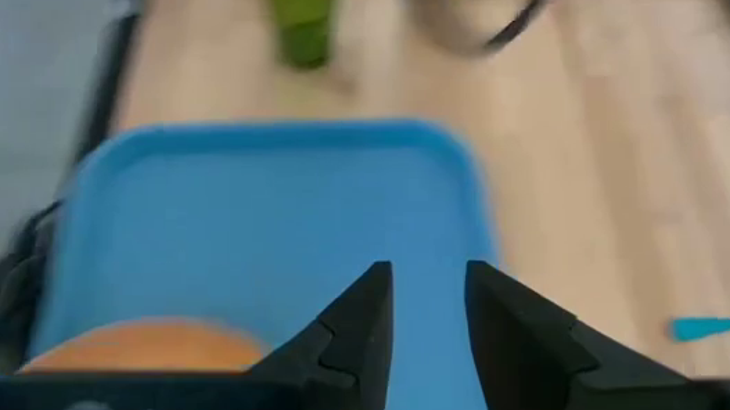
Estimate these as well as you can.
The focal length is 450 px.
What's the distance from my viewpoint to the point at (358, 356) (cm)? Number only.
6.4
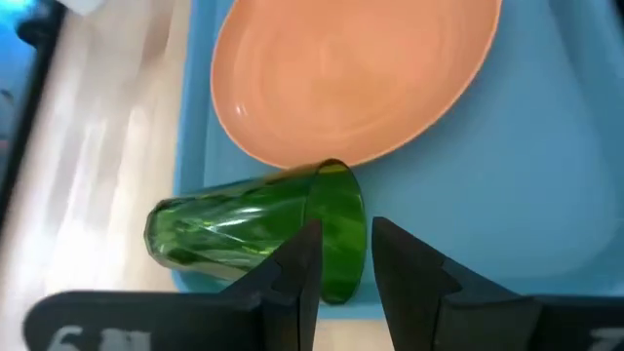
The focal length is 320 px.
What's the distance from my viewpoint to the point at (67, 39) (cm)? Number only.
54.7
